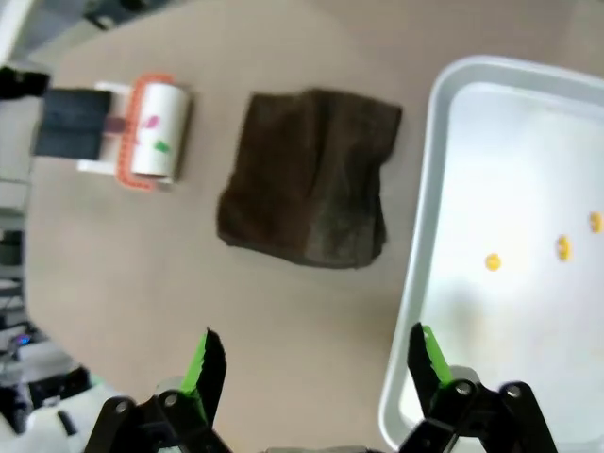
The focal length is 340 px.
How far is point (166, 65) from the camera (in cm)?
41.5
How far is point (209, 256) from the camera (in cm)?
37.2
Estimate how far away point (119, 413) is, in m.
0.082
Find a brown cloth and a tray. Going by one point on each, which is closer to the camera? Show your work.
Brown cloth: pixel (307, 174), depth ≈ 30.8 cm
Tray: pixel (510, 160), depth ≈ 25.3 cm
Depths: 25.3 < 30.8
Closer: tray
